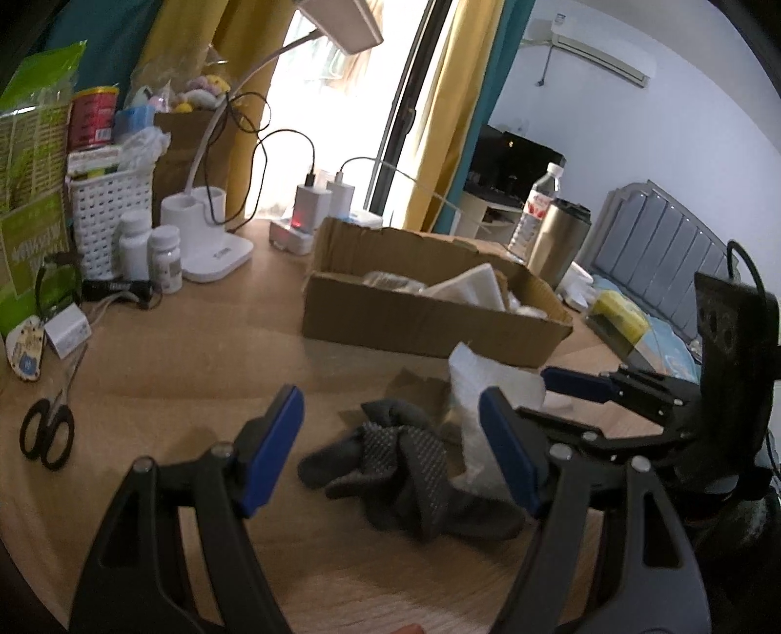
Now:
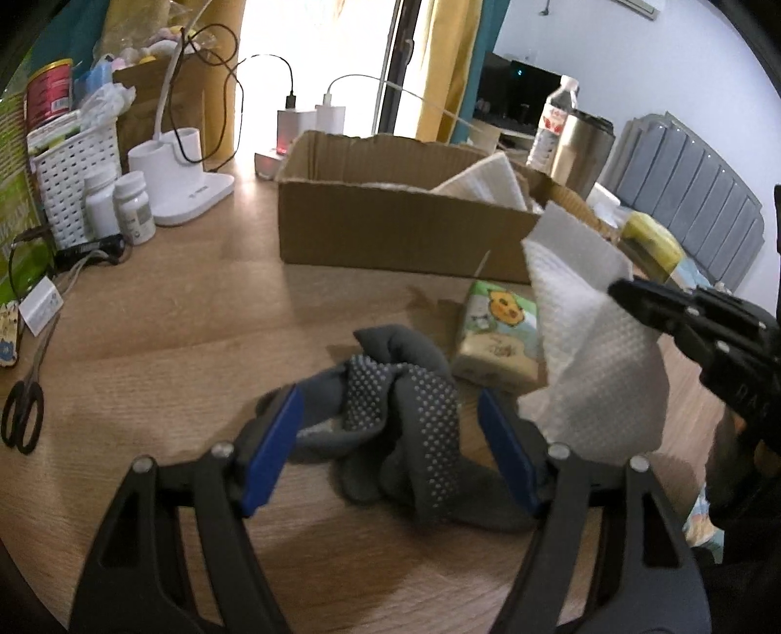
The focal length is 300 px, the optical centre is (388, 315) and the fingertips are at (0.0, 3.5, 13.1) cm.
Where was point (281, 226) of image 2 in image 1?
[307, 309]
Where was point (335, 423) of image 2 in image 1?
[357, 472]
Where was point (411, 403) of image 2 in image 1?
[412, 452]
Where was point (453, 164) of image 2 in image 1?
[444, 256]
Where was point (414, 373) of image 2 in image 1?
[412, 432]
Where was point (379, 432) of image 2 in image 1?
[392, 474]
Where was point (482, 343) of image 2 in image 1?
[463, 415]
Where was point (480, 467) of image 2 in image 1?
[466, 494]
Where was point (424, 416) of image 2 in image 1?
[422, 461]
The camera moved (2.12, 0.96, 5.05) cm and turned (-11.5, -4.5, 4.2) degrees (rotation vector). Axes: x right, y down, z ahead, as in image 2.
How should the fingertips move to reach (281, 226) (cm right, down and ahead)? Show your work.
In image 1: (307, 309)
Lens distortion: too large to triangulate
Depth ≈ 17.7 cm
Right of the camera ≈ -6.8 cm
Down from the camera ≈ -5.7 cm
Offset = (right, down, depth) − fingertips = (-6.8, -5.7, 17.7) − (0.0, 3.5, 13.1) = (-6.8, -9.2, 4.6) cm
Would the fingertips close on that exact spot? no
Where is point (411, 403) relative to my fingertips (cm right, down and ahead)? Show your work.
In image 1: (412, 452)
Lens distortion: small
With the camera's turn undone = (412, 452) rotated by (11.5, 4.5, -4.2) degrees = (441, 383)
Parallax in x = 441 − 411 = 30 px
Pixels from centre = 441 − 388 = 53 px
Depth = (focal length × move right − pixels from centre × move ahead) ÷ parallax = (300 × 2.12 − 53 × 5.05) ÷ 30 = (636 − 267.65) ÷ 30 = 368.35 ÷ 30 = 12.3 cm
Right of the camera = (x − centre x) × depth ÷ focal length = (411 − 388) × 12.3 ÷ 300 = 0.9 cm
Down from the camera = (y − centre y) × depth ÷ focal length = (403 − 315) × 12.3 ÷ 300 = 3.6 cm
Offset = (right, down, depth) − fingertips = (0.9, 3.6, 12.3) − (0.0, 3.5, 13.1) = (0.9, 0.1, -0.8) cm
Would the fingertips close on that exact spot? yes
